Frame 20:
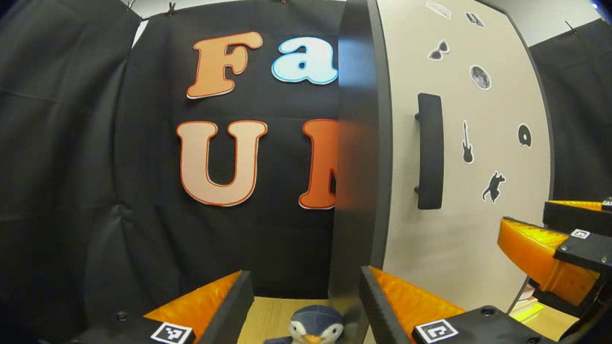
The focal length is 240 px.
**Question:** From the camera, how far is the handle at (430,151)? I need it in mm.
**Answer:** approx. 230 millimetres

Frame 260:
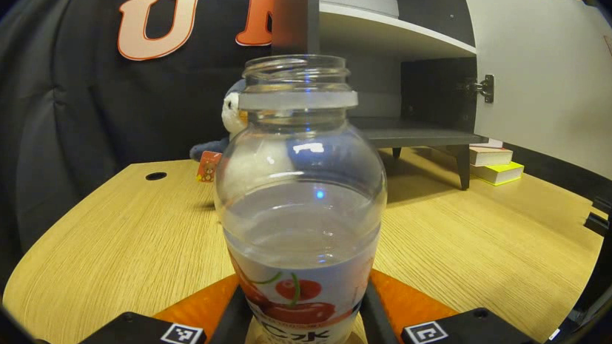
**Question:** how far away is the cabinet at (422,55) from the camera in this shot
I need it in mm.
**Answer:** approx. 417 millimetres

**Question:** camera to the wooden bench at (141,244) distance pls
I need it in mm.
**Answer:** approx. 250 millimetres

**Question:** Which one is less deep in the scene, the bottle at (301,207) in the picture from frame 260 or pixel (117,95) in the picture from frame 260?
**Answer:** the bottle at (301,207) in the picture from frame 260

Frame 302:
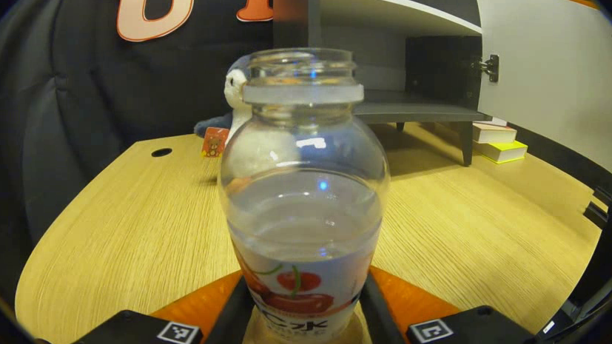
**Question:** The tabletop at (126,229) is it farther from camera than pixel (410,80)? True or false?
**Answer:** false

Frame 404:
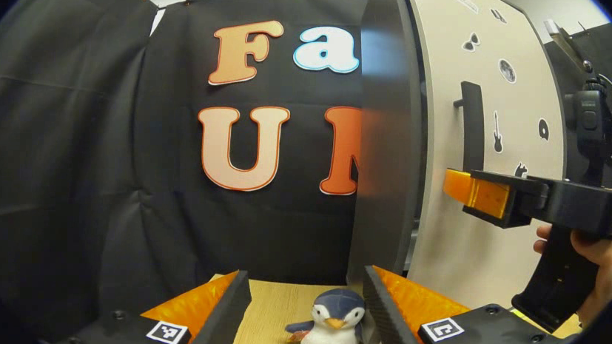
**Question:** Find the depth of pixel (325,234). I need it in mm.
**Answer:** approx. 740 millimetres

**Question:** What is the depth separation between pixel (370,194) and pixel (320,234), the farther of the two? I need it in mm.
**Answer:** approx. 243 millimetres

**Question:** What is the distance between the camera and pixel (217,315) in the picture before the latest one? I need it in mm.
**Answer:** approx. 86 millimetres

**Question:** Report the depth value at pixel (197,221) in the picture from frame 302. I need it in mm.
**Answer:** approx. 287 millimetres

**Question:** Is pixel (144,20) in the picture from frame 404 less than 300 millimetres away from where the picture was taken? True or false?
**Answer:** false

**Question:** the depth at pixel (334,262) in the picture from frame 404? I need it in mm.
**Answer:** approx. 749 millimetres

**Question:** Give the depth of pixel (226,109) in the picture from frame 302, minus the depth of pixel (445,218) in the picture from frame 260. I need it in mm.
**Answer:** 332 millimetres

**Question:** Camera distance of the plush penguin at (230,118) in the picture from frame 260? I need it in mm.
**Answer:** approx. 293 millimetres

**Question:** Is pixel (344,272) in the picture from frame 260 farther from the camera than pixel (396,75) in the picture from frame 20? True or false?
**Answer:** false

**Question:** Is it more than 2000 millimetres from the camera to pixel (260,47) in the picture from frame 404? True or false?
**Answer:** false

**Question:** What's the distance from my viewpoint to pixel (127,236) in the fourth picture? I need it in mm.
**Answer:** approx. 633 millimetres

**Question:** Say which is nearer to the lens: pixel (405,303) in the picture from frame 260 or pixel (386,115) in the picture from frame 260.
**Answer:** pixel (405,303) in the picture from frame 260

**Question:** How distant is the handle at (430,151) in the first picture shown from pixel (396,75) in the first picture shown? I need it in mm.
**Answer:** approx. 125 millimetres

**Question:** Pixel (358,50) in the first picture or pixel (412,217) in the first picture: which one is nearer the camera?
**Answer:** pixel (412,217) in the first picture

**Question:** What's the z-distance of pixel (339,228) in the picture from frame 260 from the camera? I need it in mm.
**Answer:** approx. 78 millimetres

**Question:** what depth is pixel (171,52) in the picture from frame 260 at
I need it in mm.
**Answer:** approx. 525 millimetres

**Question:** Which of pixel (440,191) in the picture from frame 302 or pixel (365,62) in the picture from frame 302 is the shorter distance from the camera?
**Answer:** pixel (440,191) in the picture from frame 302

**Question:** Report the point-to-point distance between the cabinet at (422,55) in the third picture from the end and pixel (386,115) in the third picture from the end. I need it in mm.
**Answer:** approx. 205 millimetres

